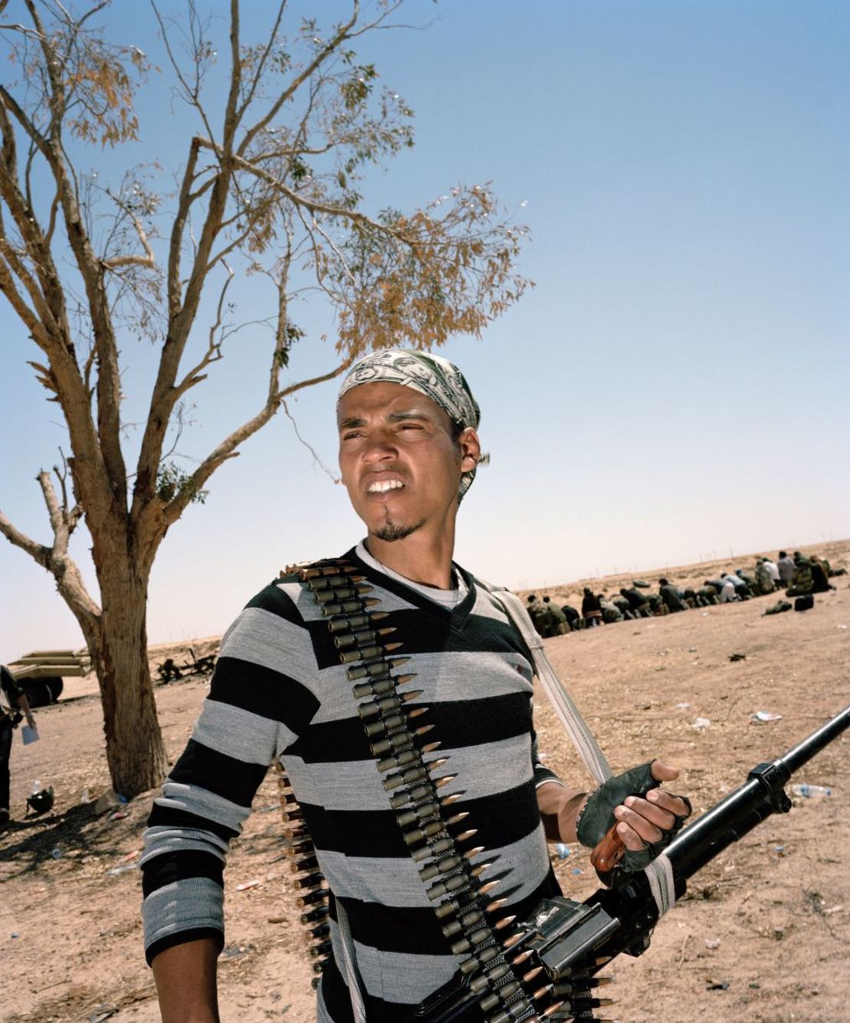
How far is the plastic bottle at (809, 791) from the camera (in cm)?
598.8
